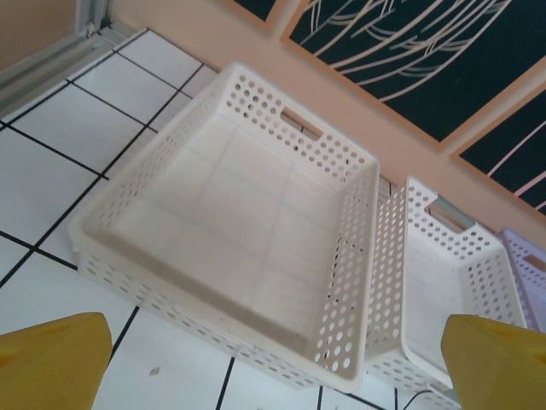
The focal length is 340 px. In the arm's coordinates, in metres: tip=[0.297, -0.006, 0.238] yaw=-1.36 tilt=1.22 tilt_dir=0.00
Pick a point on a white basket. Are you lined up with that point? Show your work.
White basket: pixel (234, 228)
Spot straight below the gripper: below the picture
Error right in the picture ≈ 0.069 m
Error up in the picture ≈ 0.203 m
Picture right, in the arm's axes = (cos(yaw), sin(yaw)) = (cos(-1.36), sin(-1.36)) = (0.209, -0.978)
Picture up, in the arm's axes = (-sin(yaw), cos(yaw)) = (0.978, 0.209)
Move = error right × picture right + error up × picture up = 0.069 × (0.209, -0.978) + 0.203 × (0.978, 0.209) = (0.213, -0.025) m
Target = tip + move = (0.297, -0.006) + (0.213, -0.025) = (0.510, -0.031) m
Distance to move = √(0.213² + (-0.025)²) = 0.214 m
Lined up (within 0.02 m)? 0.214 ≥ 0.02, so no
